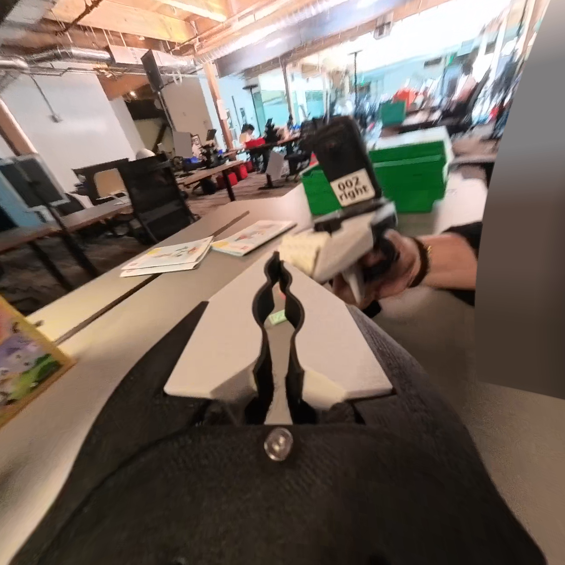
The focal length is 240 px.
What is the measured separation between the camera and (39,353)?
0.28m

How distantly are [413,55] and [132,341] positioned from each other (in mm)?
6647

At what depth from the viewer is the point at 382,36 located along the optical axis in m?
4.69

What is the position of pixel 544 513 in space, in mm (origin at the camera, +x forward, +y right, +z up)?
(131, 145, -127)

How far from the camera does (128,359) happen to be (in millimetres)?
296

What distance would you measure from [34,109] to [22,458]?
755.4cm

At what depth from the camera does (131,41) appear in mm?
4881

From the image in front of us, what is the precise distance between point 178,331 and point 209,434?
40 millimetres

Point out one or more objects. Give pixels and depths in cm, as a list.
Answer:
- white assembly (297, 249): 16.1 cm

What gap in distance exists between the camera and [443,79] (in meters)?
3.98

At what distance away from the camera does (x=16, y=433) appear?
0.781 ft

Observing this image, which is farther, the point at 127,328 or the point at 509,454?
the point at 127,328

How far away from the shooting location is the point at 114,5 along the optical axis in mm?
4234

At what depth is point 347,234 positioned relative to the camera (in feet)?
0.52

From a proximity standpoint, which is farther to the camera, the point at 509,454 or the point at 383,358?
the point at 509,454

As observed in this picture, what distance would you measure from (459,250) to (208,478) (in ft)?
0.97

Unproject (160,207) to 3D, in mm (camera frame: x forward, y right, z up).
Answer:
(2065, -1065, 650)

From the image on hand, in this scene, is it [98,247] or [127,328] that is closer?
[127,328]
